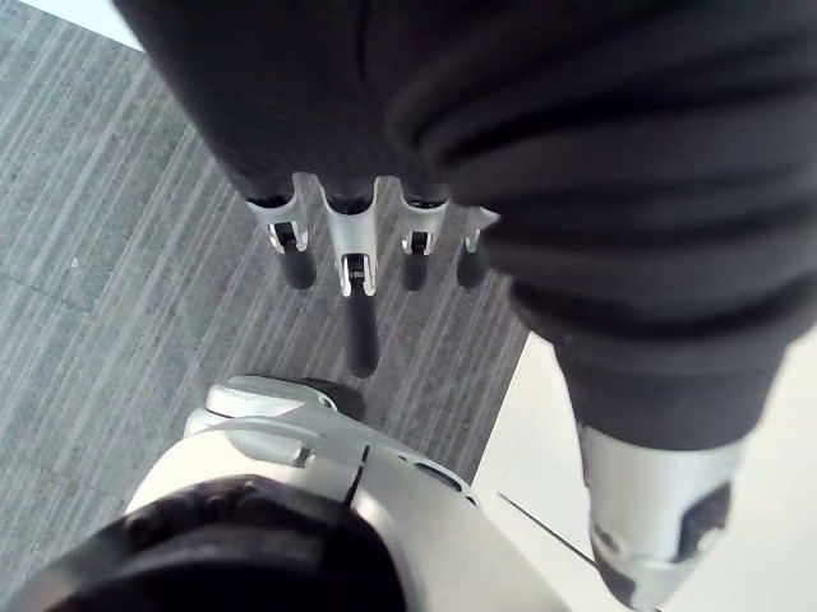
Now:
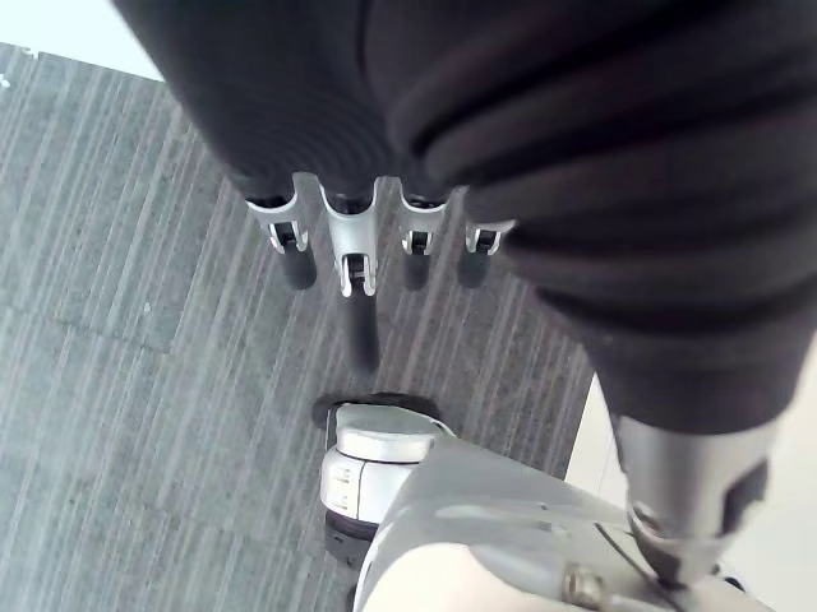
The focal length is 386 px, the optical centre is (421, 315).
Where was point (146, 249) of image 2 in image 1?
[83, 204]
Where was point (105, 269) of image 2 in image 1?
[36, 218]
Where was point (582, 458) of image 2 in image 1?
[491, 456]
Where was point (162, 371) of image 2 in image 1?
[81, 330]
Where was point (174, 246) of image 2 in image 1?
[114, 205]
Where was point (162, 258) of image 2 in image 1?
[99, 215]
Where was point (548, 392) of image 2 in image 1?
[468, 393]
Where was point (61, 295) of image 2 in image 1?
out of view
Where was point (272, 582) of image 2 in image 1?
hidden
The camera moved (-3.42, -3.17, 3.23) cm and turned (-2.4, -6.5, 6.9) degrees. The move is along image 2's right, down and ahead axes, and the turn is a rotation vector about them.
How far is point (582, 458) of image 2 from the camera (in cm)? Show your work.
Same point in image 1: (491, 456)
Lens distortion: small
Corrected for the turn = (491, 456) rotated by (2.4, 6.5, -6.9) degrees = (552, 430)
Parallax in x = 552 - 582 = -30 px
Pixels from centre = 552 - 421 = 131 px
Depth = (focal length · move right - pixels from centre · move ahead) / parallax = (386 · (-3.42) - 131 · 3.23) / (-30) = (-1320.12 - 423.13) / (-30) = -1743.25 / (-30) = 58.1 cm
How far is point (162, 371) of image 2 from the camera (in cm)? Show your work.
Same point in image 1: (81, 330)
Lens distortion: small
Corrected for the turn = (81, 330) rotated by (2.4, 6.5, -6.9) degrees = (155, 348)
Parallax in y = 348 - 371 = -23 px
Pixels from centre = 348 - 315 = 33 px
Depth = (focal length · move down - pixels from centre · move ahead) / parallax = (386 · (-3.17) - 33 · 3.23) / (-23) = (-1223.62 - 106.59) / (-23) = -1330.21 / (-23) = 57.8 cm
